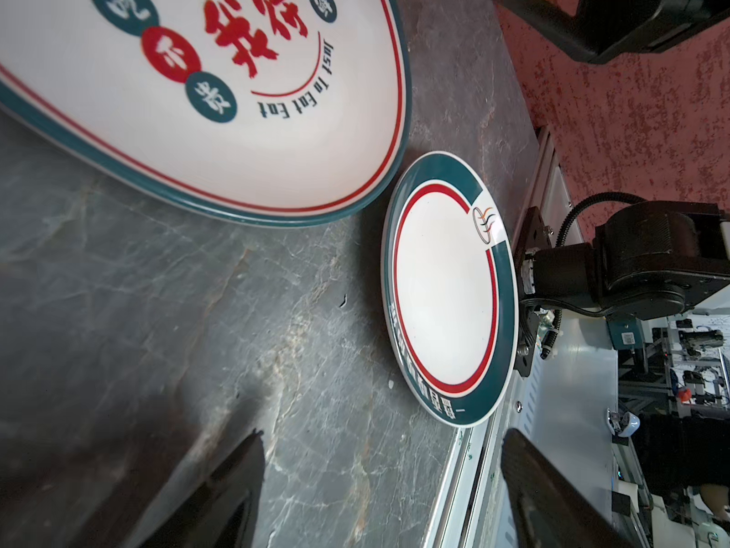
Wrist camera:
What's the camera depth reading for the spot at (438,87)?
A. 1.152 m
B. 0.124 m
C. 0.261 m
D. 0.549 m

C.

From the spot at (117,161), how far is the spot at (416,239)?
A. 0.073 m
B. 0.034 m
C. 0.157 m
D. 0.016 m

C.

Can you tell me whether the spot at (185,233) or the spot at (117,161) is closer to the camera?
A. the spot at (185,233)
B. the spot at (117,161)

B.

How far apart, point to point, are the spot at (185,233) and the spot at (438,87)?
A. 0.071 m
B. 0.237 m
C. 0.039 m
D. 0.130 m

B.

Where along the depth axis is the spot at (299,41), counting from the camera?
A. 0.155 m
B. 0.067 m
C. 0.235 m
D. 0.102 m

A.

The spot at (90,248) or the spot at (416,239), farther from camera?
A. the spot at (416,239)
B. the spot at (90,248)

A.

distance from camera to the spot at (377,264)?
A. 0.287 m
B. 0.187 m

B.

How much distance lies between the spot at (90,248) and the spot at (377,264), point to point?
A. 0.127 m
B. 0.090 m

A.

